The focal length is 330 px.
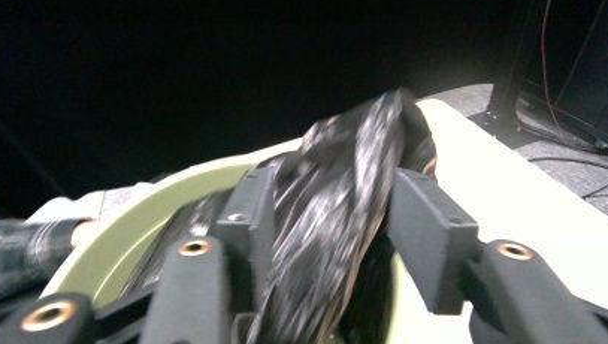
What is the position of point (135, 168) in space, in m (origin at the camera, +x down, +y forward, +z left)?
(-0.015, 1.245, 0.655)

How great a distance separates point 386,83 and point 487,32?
468 mm

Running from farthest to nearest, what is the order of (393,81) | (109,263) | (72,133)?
(393,81) → (72,133) → (109,263)

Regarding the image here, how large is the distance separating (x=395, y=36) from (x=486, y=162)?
0.881 m

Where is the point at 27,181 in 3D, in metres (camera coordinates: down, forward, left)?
(0.035, 1.165, 1.011)

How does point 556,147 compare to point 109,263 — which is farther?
point 556,147

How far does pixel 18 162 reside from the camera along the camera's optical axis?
1.112 m

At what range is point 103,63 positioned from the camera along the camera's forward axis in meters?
0.993

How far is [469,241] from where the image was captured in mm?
71

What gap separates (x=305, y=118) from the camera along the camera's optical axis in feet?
4.338

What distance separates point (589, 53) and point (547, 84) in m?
0.189

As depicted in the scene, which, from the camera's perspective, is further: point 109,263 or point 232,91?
point 232,91

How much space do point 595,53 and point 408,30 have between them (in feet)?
2.238

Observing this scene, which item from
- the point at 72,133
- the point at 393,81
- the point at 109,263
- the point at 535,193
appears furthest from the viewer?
the point at 393,81

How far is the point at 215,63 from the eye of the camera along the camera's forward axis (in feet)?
3.566

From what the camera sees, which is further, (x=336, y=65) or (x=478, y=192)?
(x=336, y=65)

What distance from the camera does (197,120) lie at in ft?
3.914

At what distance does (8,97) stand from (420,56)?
4.718 ft

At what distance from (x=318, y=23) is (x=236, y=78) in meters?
0.341

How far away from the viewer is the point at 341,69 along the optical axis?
123.3cm

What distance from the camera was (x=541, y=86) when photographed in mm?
1399

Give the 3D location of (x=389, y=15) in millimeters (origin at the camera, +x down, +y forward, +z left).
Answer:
(-563, 1164, -307)

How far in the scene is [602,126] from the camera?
1.306 metres
